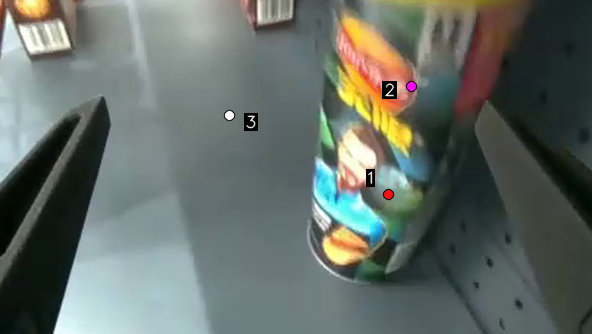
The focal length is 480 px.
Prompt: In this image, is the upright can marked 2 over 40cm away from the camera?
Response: no

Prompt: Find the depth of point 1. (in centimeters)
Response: about 24.1cm

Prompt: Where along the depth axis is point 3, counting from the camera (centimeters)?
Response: about 41.0cm

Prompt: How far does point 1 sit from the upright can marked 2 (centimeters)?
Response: about 7.0cm

